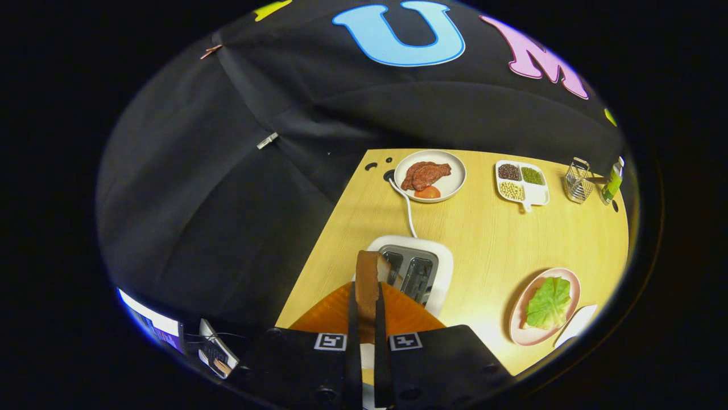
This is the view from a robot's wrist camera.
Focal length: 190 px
farther from camera: the white toaster located at x=446, y=257 or the spot located at x=427, y=193?
=> the spot located at x=427, y=193
Distance from the white toaster located at x=446, y=257 to the spot located at x=427, y=193? Don't use digits.
=> thirty centimetres
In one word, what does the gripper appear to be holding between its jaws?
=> Bread
If I'm looking through this camera, how far away is pixel x=337, y=323? Don't use digits.
=> eight centimetres
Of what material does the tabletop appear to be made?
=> Light-coloured wood
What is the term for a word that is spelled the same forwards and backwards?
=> Such a word is called a palindrome.
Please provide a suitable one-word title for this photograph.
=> Breakfast
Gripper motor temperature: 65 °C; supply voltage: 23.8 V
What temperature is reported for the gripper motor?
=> 65 °C
